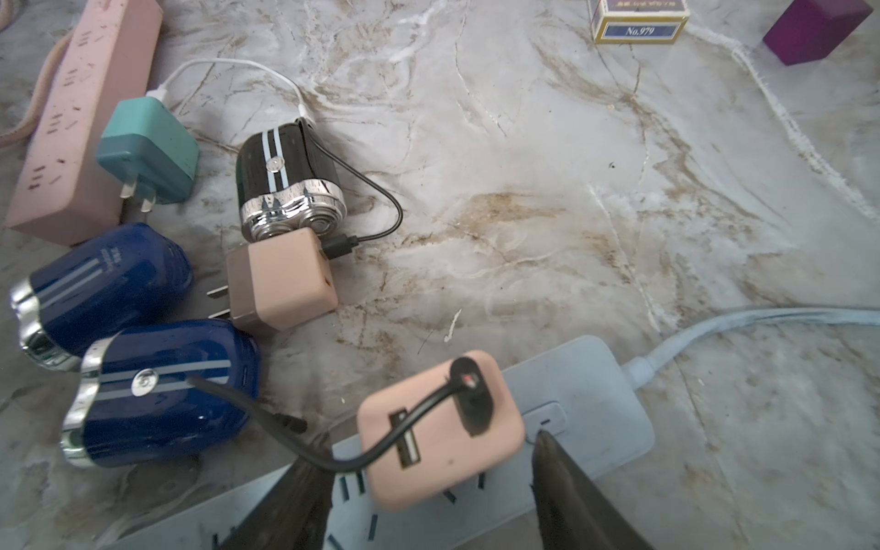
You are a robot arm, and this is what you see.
How close are the fingertips to the teal adapter, distance-wise?
approx. 0.217 meters
How close are the fingertips to the pale blue power strip, distance-wise?
approx. 0.064 meters
